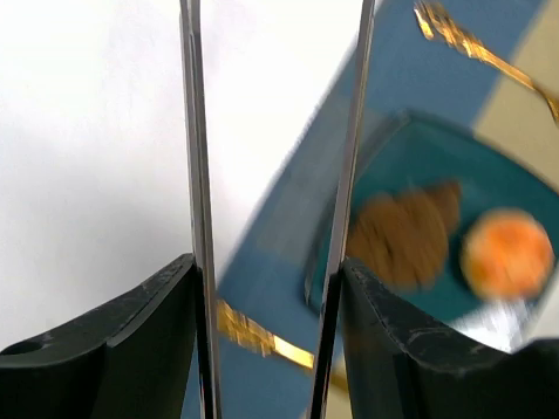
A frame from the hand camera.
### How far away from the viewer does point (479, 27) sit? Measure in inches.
14.5

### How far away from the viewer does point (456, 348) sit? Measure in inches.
2.9

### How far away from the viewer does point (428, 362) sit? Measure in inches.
2.5

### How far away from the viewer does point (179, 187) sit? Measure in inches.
14.2

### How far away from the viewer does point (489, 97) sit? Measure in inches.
14.7

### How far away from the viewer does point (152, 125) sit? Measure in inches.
14.0

